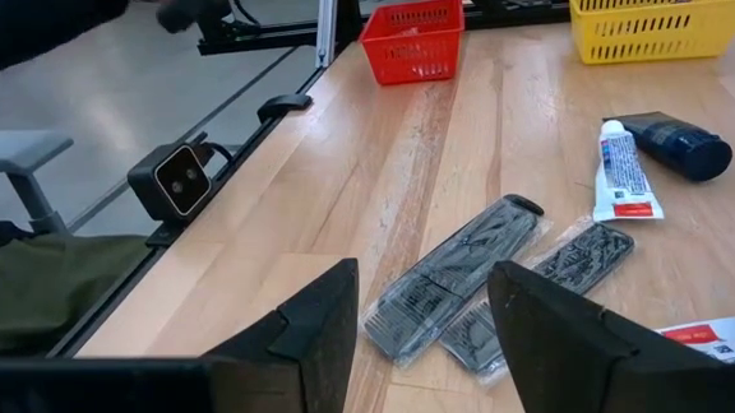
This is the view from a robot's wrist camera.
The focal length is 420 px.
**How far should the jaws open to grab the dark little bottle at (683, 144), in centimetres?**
Around 3.3 centimetres across.

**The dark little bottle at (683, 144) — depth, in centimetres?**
26.9 centimetres or so.

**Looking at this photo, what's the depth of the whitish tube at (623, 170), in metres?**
About 0.267 metres from the camera.

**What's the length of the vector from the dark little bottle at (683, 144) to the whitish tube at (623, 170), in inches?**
It's about 1.7 inches.

